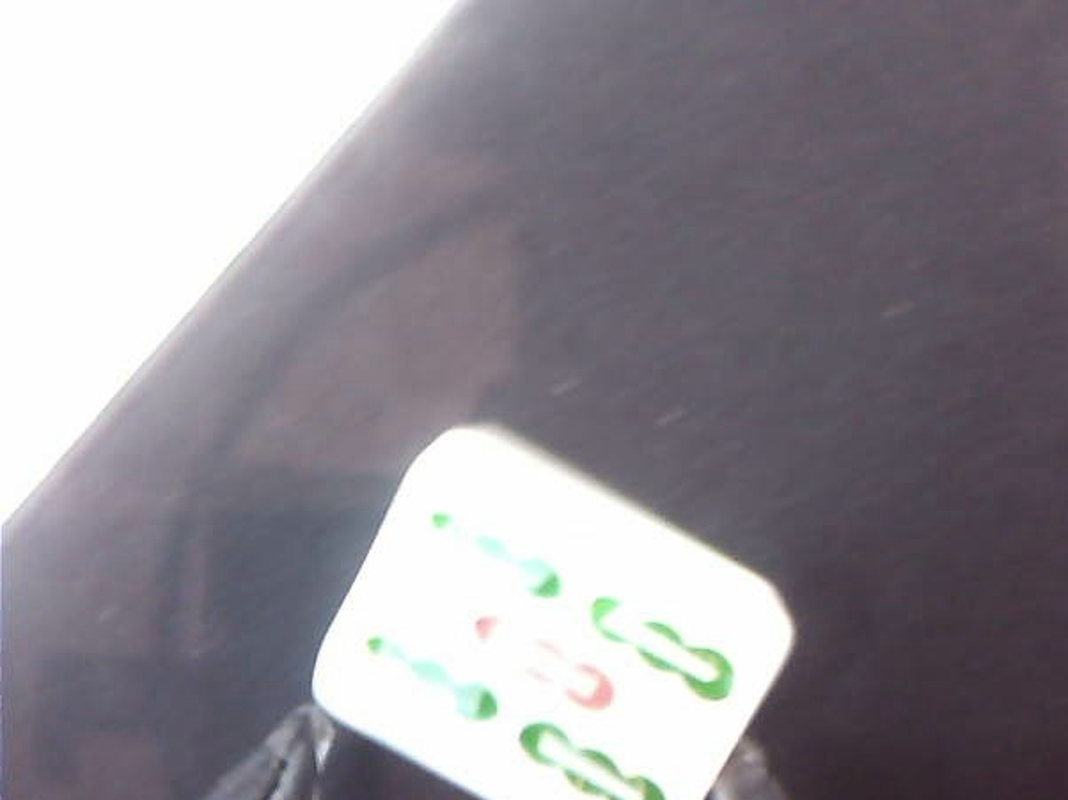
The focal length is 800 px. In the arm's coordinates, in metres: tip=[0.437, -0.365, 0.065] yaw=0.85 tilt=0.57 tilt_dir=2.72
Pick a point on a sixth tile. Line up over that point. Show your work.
Sixth tile: pixel (552, 635)
Where the gripper would land: (504, 750)
Gap right in the picture: about 0.007 m
Gap up in the picture: about 0.015 m
Picture right, in the arm's axes = (cos(yaw), sin(yaw)) = (cos(0.85), sin(0.85)) = (0.660, 0.751)
Picture up, in the arm's axes = (-sin(yaw), cos(yaw)) = (-0.751, 0.660)
Move = gap right * picture right + gap up * picture up = 0.007 * (0.660, 0.751) + 0.015 * (-0.751, 0.660) = (-0.007, 0.015) m
New position = tip + move = (0.437, -0.365) + (-0.007, 0.015) = (0.430, -0.350) m
Distance to move = sqrt((-0.007)^2 + 0.015^2) = 0.017 m
Lined up before moving (within 0.02 m)? 0.017 < 0.02, so yes
